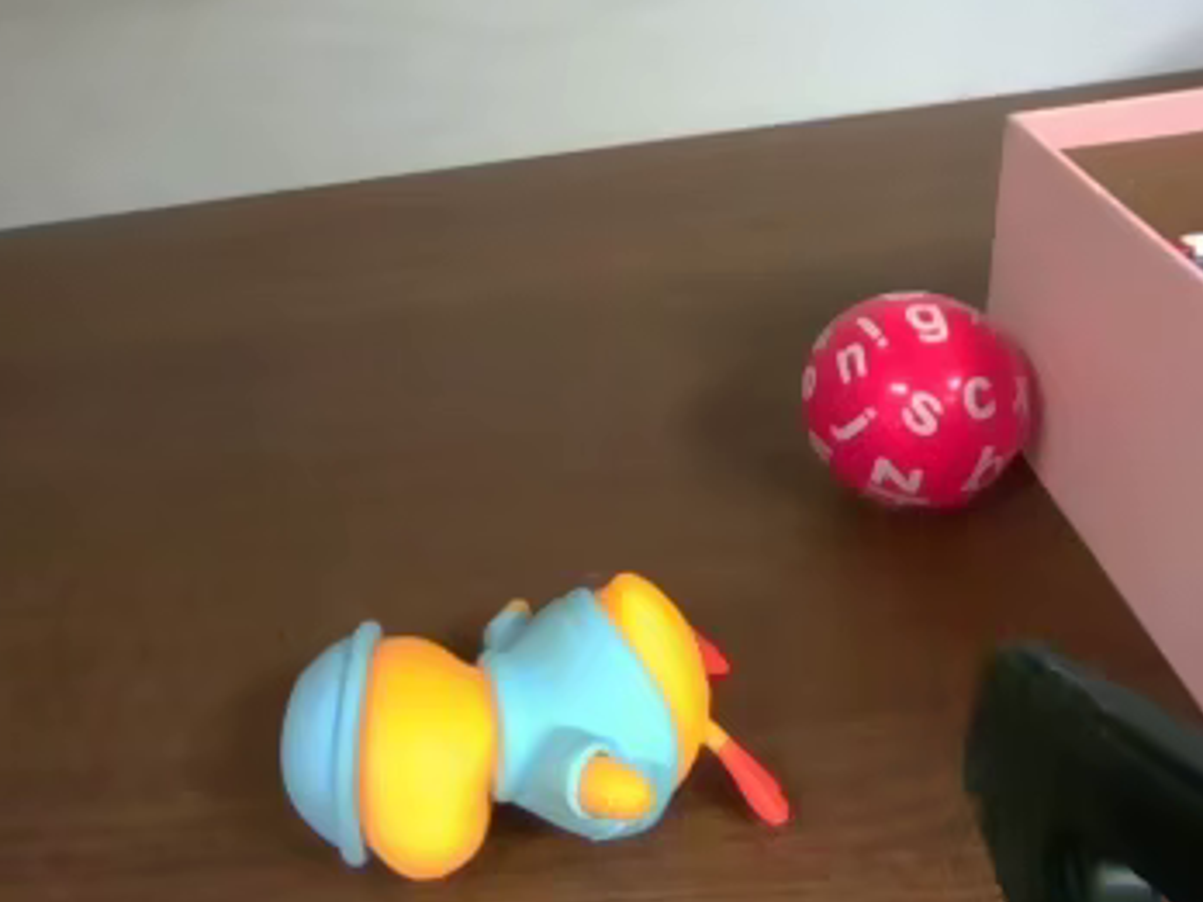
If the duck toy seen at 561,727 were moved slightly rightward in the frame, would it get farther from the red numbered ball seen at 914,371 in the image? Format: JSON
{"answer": "no"}

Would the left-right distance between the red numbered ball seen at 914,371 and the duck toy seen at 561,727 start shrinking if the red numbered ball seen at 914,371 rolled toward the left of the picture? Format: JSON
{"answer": "yes"}

